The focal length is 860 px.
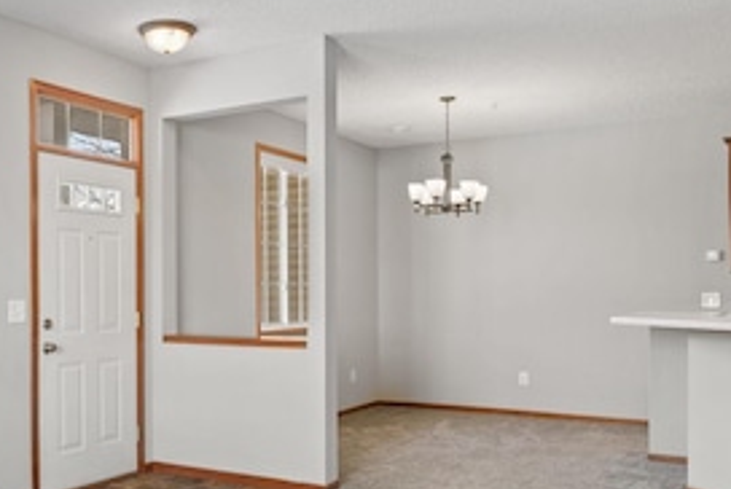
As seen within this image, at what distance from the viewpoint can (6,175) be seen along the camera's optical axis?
14.9ft

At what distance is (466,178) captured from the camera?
8.97 metres

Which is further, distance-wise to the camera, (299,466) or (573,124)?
(573,124)

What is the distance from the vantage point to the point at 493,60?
6.10 m

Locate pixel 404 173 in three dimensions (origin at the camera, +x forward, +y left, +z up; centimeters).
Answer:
(922, -34, 72)

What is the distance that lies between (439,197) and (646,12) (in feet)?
8.26

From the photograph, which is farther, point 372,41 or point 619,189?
point 619,189

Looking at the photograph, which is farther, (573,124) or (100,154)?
(573,124)

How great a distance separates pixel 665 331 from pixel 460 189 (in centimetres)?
211

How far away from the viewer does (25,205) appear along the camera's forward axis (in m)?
4.69

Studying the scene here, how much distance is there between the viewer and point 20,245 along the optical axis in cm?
463

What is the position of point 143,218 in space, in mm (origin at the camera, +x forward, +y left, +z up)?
(5651, 1494, 174)

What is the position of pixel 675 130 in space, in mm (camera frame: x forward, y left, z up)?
(8287, -2577, 967)

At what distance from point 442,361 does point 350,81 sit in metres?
3.57

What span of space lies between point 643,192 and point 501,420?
237 centimetres

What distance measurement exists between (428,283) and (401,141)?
1464 millimetres

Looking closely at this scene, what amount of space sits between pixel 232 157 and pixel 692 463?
3.70m

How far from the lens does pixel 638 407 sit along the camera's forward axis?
325 inches

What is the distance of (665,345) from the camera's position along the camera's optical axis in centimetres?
641

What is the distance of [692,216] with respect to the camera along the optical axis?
8.19 meters

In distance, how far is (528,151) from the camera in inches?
346
